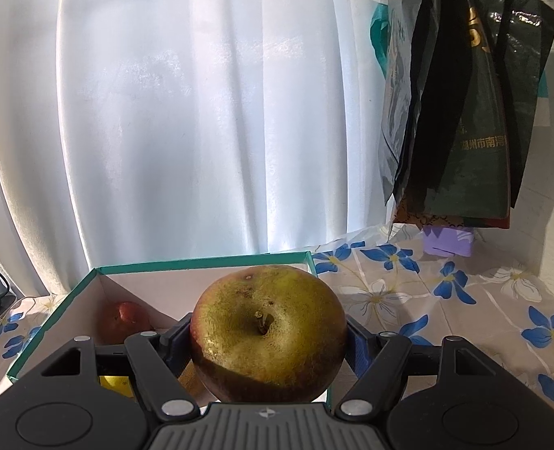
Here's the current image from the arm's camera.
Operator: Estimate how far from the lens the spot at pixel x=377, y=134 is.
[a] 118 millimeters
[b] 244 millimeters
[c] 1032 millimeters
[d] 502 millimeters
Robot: [d] 502 millimeters
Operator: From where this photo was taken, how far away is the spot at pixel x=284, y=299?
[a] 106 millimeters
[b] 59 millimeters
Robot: [a] 106 millimeters
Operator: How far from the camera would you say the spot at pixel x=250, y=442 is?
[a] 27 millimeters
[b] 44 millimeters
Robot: [b] 44 millimeters
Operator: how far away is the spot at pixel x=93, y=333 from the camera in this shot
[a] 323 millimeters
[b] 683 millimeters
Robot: [a] 323 millimeters
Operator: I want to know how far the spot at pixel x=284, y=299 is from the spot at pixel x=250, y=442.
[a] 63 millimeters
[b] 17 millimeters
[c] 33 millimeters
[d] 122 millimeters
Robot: [a] 63 millimeters
